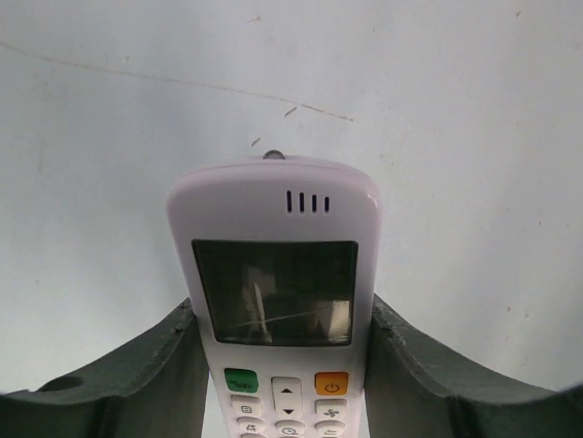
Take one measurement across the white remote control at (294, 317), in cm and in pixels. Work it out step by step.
Real size ≈ 4.6 cm
Edge pixels: (192, 308), (368, 325)
Size in pixels = √((368 - 192)² + (325 - 308)²) = 177 px
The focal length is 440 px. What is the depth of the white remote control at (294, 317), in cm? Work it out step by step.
Depth = focal length · real size / size in pixels = 440 · 4.6 / 177 = 11.4 cm
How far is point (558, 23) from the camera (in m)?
0.207
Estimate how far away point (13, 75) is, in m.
0.158
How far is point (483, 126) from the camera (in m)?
0.211
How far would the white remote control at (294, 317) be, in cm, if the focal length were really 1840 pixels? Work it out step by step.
Depth = focal length · real size / size in pixels = 1840 · 4.6 / 177 = 47.8 cm
